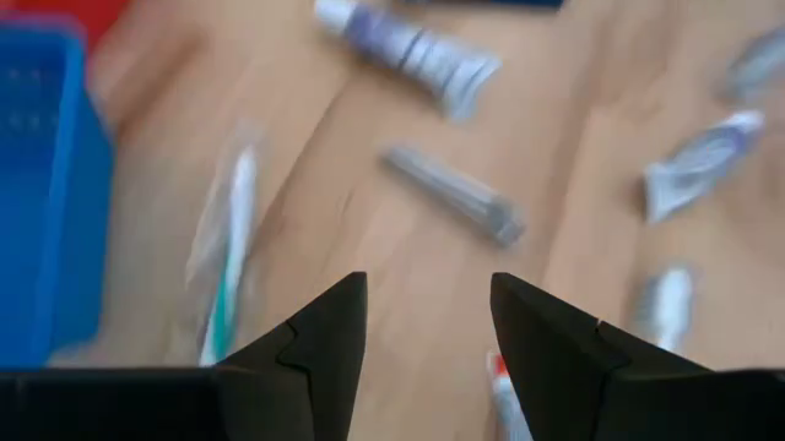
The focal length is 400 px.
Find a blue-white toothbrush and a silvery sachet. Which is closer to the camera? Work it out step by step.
Blue-white toothbrush: at (232, 256), depth ≈ 16.7 cm
Silvery sachet: at (454, 195), depth ≈ 19.5 cm
Compare the depths: 16.7 < 19.5
Answer: blue-white toothbrush
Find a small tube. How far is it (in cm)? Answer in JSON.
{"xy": [410, 49], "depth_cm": 20.0}
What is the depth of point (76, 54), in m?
0.127
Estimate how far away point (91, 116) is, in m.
0.138
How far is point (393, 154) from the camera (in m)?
0.196
